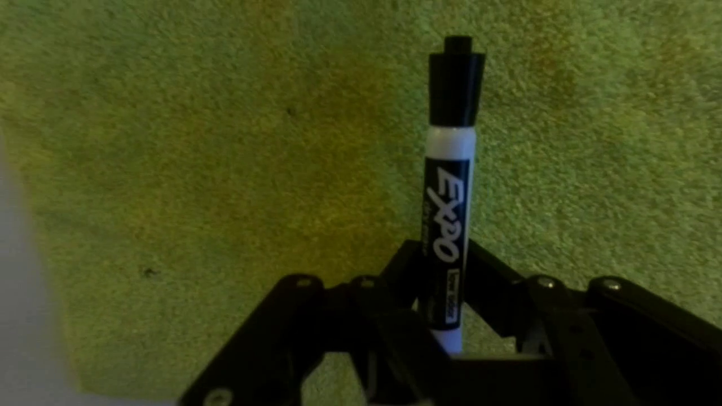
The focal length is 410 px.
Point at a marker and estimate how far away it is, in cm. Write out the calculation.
Location: (454, 65)
Endpoints: (423, 192), (470, 196)
Span in pixels = sqrt((470 - 423)^2 + (196 - 192)^2) = 47 px
Real span: about 1.5 cm
Distance = focal length * real span / span in pixels = 410 * 1.5 / 47 = 13.1 cm
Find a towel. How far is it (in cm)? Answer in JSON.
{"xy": [214, 124], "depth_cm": 17.8}
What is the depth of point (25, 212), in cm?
20.6
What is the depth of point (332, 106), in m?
0.168
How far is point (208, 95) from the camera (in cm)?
17.4
